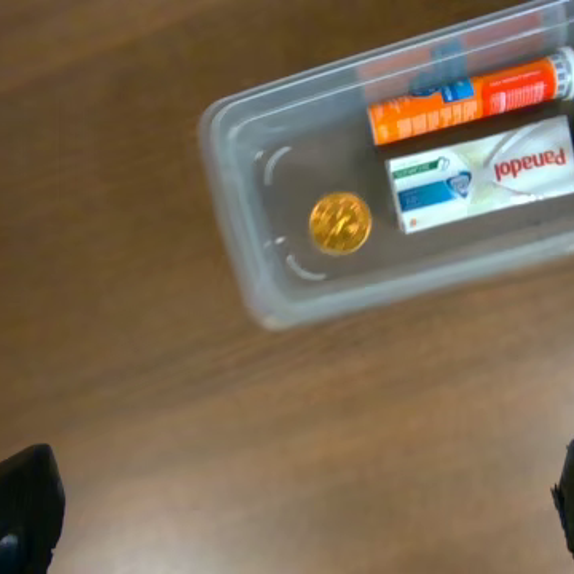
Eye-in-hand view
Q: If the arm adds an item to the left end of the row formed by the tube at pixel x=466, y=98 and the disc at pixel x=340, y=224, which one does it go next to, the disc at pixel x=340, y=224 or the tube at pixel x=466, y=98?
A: the disc
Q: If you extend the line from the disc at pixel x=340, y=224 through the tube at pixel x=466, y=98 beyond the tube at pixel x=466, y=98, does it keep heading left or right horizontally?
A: right
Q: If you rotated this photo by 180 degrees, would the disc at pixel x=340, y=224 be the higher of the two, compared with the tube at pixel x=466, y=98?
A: yes
